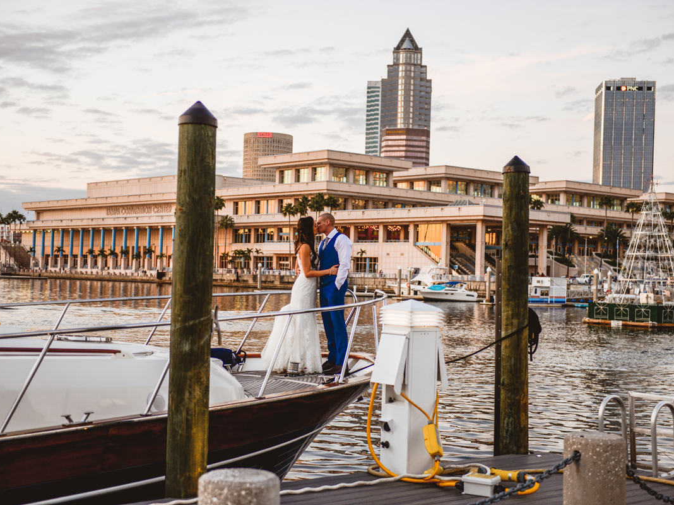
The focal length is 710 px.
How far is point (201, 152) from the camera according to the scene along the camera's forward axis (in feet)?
16.5

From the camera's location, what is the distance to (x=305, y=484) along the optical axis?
5.98 meters

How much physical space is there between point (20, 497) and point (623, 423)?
5.33 m

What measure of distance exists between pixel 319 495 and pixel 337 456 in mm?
5193

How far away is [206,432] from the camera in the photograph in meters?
5.04

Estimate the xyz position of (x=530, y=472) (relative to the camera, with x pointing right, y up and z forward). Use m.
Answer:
(1.66, -1.89, 6.10)

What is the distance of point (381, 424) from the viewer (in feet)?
19.9

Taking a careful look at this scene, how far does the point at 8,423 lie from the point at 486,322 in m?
35.2

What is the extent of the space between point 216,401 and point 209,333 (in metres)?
1.47

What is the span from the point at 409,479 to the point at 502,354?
1825mm

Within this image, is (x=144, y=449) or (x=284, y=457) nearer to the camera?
(x=144, y=449)

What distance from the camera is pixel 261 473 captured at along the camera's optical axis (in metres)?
3.02

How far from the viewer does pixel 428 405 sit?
600 centimetres

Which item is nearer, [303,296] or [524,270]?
[524,270]

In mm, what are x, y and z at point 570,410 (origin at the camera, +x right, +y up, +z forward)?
(4741, -3208, 14422)

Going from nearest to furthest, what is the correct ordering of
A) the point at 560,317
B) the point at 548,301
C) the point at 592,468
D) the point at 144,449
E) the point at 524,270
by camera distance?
the point at 592,468, the point at 144,449, the point at 524,270, the point at 560,317, the point at 548,301

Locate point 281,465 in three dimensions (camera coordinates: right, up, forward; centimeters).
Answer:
(-56, -215, 721)

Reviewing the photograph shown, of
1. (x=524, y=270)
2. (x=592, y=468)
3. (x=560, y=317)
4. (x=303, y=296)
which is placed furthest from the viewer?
(x=560, y=317)

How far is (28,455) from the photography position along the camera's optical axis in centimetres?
531

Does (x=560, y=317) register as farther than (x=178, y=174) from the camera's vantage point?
Yes

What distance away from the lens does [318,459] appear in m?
10.5

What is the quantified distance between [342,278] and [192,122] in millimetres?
4197

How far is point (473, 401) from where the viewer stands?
49.5 ft
